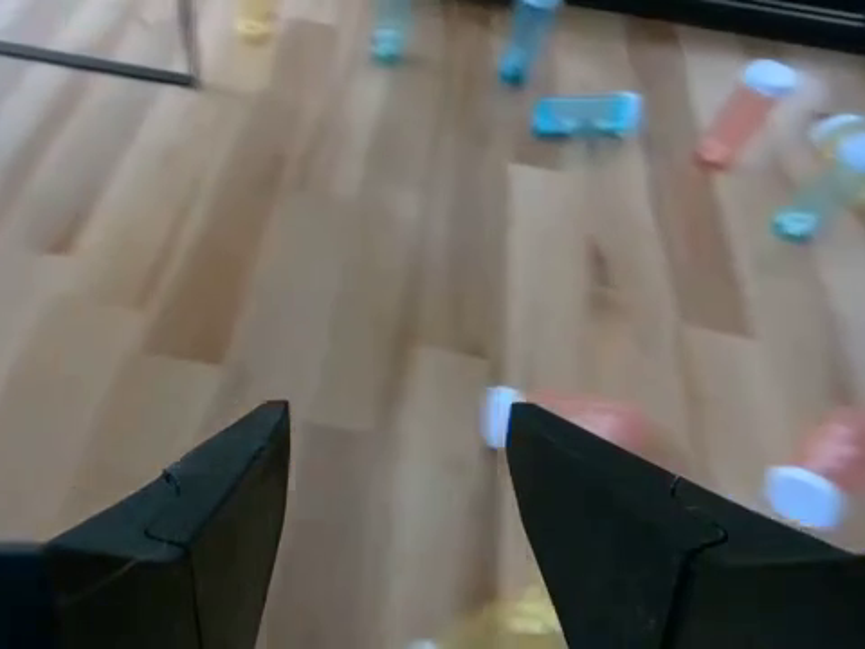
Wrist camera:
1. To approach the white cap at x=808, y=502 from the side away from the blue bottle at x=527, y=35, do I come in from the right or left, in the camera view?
right
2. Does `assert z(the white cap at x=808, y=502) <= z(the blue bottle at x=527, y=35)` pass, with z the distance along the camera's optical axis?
yes
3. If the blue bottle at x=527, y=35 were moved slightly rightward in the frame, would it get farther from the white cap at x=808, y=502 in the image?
no
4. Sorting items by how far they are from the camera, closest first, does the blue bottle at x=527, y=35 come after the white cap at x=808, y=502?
yes
